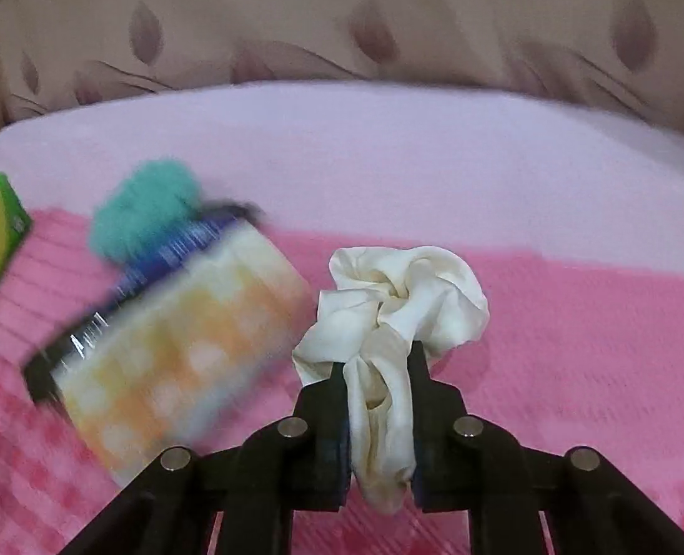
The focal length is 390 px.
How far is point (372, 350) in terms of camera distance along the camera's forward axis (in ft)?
0.324

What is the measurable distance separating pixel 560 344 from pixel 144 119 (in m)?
0.421

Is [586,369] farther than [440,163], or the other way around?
[440,163]

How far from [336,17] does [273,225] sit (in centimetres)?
22.4

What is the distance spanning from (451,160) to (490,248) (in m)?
0.086

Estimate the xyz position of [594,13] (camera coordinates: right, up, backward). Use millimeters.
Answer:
(224, 239, -230)

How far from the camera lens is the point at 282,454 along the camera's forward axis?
0.237ft

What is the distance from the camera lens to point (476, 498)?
0.060 m

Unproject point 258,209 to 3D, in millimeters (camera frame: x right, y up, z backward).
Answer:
(-52, 42, -235)

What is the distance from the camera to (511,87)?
0.305m

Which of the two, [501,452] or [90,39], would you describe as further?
[90,39]

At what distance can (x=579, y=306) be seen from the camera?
0.170m

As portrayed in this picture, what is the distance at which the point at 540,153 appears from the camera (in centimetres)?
25.6

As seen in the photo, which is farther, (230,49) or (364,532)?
(230,49)

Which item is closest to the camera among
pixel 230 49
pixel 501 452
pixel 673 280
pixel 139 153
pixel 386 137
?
pixel 501 452

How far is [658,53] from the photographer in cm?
23.0

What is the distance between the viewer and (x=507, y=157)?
0.829ft

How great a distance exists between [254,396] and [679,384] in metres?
0.205

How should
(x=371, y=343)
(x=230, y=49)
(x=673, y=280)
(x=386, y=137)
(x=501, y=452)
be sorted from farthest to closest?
(x=230, y=49) → (x=386, y=137) → (x=673, y=280) → (x=371, y=343) → (x=501, y=452)

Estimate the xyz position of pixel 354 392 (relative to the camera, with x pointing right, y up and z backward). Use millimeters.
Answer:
(3, -29, -94)

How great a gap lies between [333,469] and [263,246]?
112 mm

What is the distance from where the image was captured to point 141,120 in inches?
13.83

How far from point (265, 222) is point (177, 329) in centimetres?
9.9
